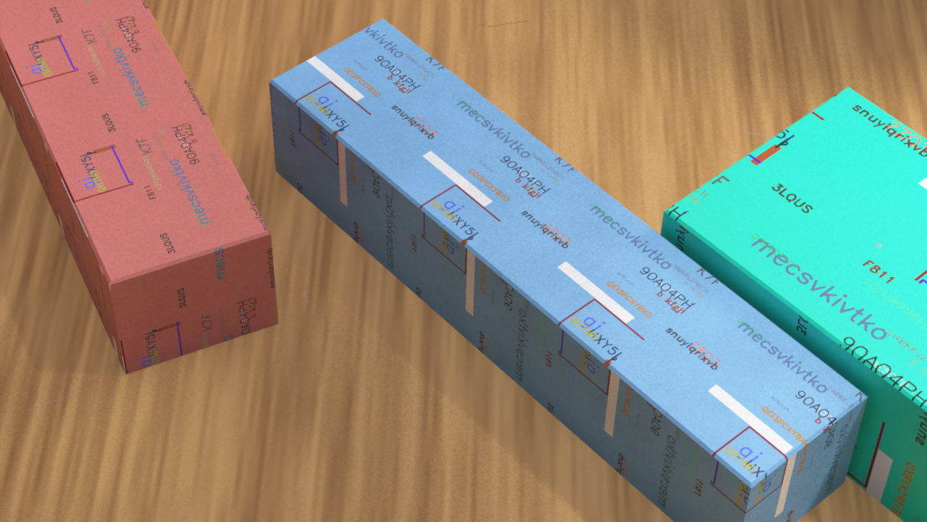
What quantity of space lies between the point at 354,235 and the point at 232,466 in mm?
90

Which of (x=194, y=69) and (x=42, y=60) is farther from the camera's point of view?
(x=194, y=69)

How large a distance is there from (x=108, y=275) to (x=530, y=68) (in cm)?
18.2

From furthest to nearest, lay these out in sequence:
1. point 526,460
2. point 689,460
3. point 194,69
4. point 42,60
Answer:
point 194,69
point 42,60
point 526,460
point 689,460

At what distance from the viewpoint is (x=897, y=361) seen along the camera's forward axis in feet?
1.644

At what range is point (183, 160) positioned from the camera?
1.824 ft

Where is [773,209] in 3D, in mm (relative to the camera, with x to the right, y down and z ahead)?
(86, -14, 538)

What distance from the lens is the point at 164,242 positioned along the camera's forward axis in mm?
534

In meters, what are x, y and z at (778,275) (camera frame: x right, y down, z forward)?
(0.085, 0.004, 0.521)

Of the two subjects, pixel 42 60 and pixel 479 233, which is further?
pixel 42 60

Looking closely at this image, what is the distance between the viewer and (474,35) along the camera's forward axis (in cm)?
65.6

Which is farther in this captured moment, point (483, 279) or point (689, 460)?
point (483, 279)

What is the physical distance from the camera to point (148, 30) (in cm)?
59.4

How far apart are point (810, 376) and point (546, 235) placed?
84 mm

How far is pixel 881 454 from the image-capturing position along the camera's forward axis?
51.5 cm

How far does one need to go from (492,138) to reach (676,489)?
4.74 inches

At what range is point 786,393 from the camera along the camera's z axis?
502 mm

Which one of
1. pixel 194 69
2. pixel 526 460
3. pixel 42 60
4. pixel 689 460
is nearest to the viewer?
pixel 689 460

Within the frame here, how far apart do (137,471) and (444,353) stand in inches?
3.73

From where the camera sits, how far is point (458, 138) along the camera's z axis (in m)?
0.564

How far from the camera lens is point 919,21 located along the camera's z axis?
0.665 metres

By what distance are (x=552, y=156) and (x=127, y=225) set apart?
0.406 feet

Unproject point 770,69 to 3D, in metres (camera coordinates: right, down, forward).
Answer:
(0.103, -0.064, 0.647)
